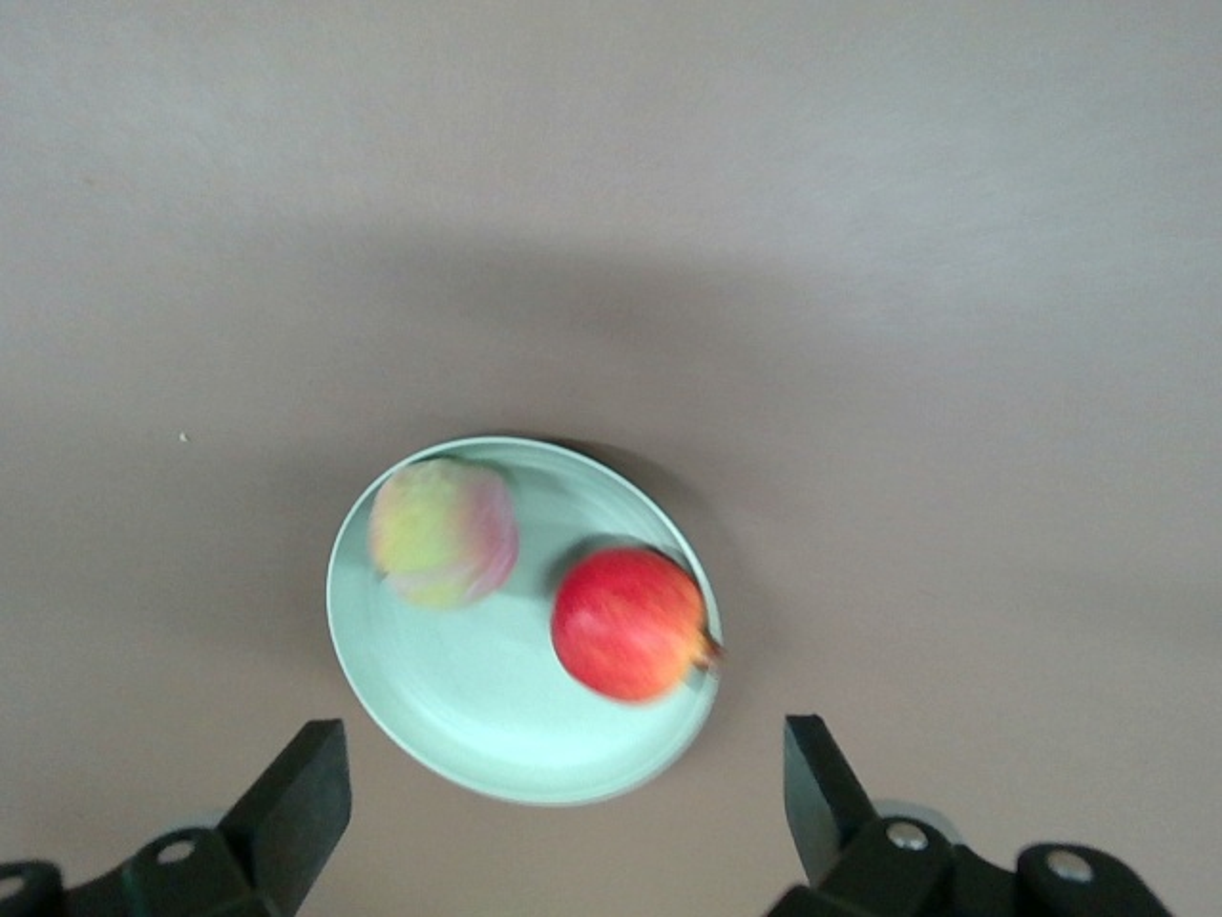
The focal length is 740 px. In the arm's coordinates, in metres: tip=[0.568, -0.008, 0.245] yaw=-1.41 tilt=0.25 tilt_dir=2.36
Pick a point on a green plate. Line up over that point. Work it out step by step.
Green plate: pixel (476, 719)
Where the gripper would land: (685, 453)
Offset right in the picture ≈ -0.125 m
Offset up in the picture ≈ -0.172 m
Picture right, in the arm's axes = (cos(yaw), sin(yaw)) = (cos(-1.41), sin(-1.41)) = (0.160, -0.987)
Picture up, in the arm's axes = (-sin(yaw), cos(yaw)) = (0.987, 0.160)
Move = offset right * picture right + offset up * picture up = -0.125 * (0.160, -0.987) + (-0.172) * (0.987, 0.160) = (-0.190, 0.096) m
Target = tip + move = (0.568, -0.008) + (-0.190, 0.096) = (0.378, 0.088) m
Length of the move = sqrt((-0.190)^2 + 0.096^2) = 0.213 m
Already lined up (within 0.02 m)? 0.213 >= 0.02, so no
